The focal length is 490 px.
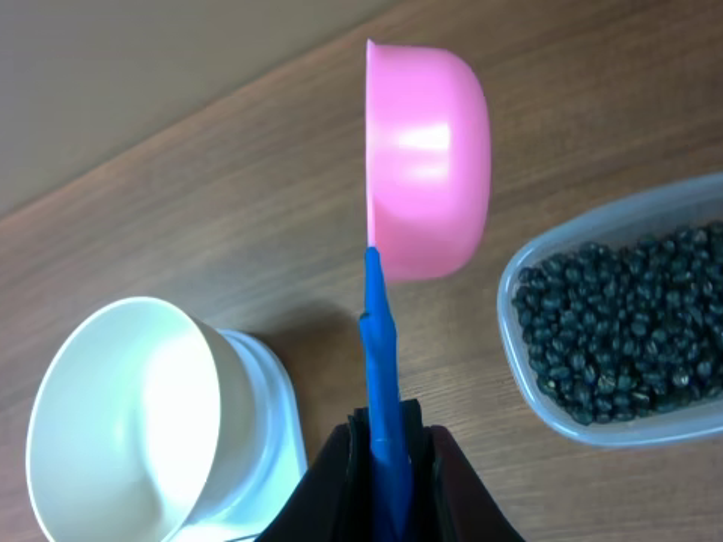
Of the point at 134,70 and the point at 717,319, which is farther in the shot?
the point at 134,70

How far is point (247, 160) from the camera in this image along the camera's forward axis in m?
0.48

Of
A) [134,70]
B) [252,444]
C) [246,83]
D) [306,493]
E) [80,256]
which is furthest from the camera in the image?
[80,256]

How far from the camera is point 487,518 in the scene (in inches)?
2.34

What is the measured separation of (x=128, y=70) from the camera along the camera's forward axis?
0.47m

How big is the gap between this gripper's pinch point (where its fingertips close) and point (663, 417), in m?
0.19

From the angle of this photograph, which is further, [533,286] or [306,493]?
[533,286]

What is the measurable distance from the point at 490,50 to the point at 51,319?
51.5 cm

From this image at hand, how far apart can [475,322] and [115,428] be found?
289 millimetres

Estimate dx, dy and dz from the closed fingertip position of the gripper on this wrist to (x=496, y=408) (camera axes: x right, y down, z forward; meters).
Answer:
(0.085, 0.058, 0.227)

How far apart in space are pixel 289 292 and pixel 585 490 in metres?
0.26

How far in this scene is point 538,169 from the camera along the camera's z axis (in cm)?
35.2

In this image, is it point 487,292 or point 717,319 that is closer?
point 717,319

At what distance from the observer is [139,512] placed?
35.6 cm

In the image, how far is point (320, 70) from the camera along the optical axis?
470mm

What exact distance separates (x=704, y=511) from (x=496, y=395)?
13.0 centimetres

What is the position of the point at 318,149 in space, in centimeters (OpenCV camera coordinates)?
(-3.8, -11.0, 44.5)

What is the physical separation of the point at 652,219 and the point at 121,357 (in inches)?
14.73

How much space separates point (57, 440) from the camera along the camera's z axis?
0.36m

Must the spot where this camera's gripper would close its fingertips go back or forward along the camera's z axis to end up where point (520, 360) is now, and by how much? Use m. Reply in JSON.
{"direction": "forward", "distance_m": 0.157}

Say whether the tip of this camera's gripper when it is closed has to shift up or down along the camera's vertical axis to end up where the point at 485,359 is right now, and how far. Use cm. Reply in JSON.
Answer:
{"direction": "down", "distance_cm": 2.6}

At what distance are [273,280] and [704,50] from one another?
14.54 inches

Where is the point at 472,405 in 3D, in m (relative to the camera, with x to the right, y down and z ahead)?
(0.076, 0.092, 0.329)

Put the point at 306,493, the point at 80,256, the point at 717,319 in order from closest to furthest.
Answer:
the point at 306,493
the point at 717,319
the point at 80,256

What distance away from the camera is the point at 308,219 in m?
0.43

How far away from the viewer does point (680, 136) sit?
315 mm

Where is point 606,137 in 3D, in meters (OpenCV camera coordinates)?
(0.175, -0.095, 0.336)
